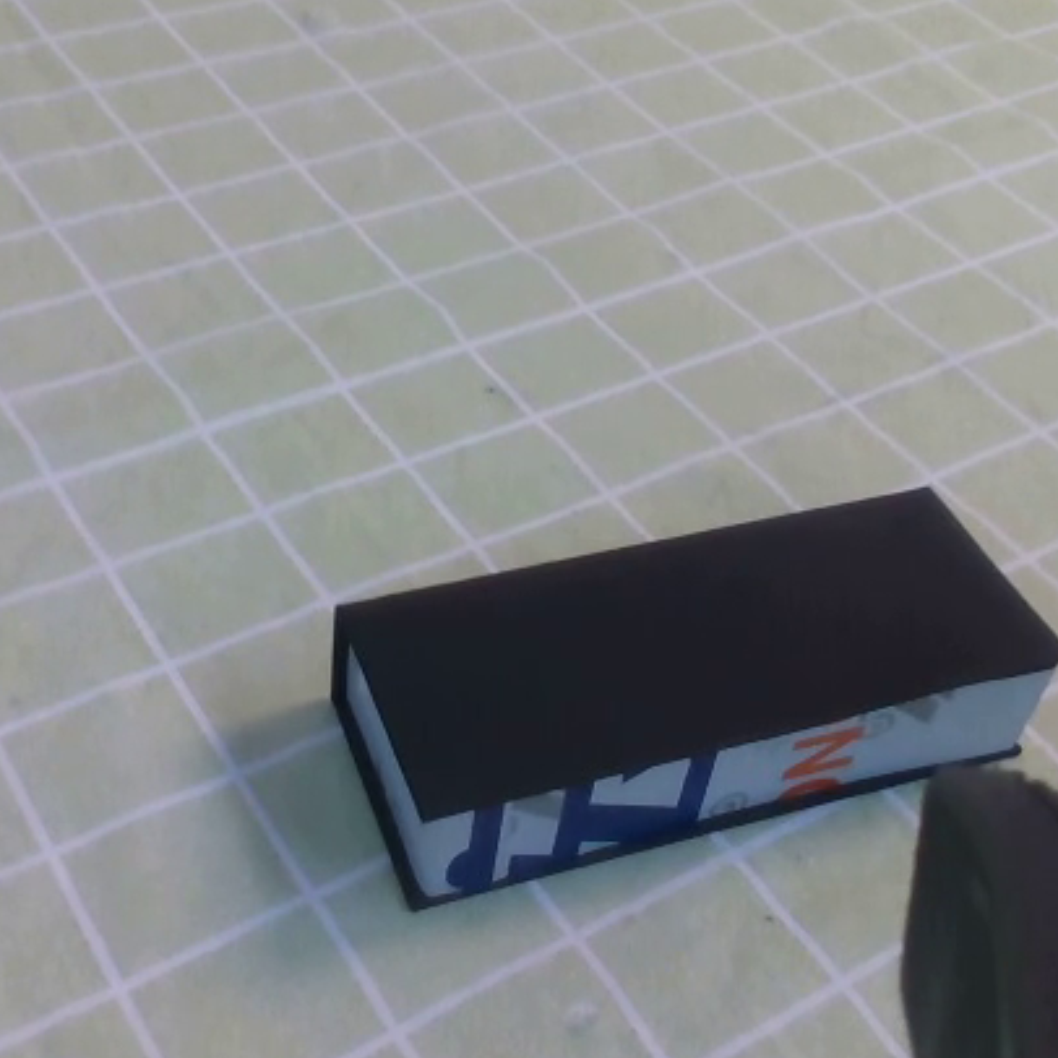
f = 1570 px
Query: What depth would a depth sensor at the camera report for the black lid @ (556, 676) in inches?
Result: The distance from the camera to the black lid @ (556, 676) is 14.6 in.
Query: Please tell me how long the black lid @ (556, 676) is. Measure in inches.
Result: End to end, the black lid @ (556, 676) spans about 6.4 in.
